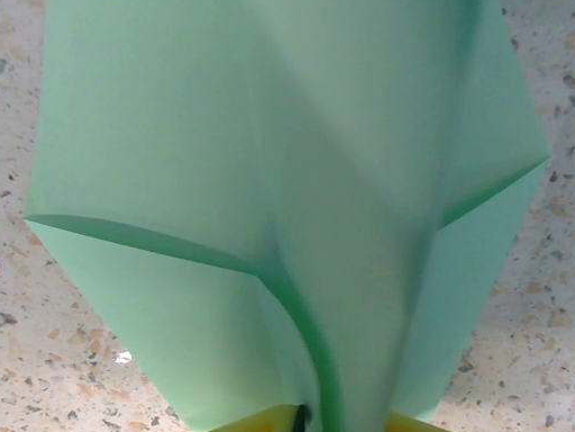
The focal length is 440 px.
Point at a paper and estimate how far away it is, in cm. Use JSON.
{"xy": [282, 190], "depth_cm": 8.3}
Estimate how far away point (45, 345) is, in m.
0.096
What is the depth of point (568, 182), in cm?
8.6
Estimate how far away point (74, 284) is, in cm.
9.1
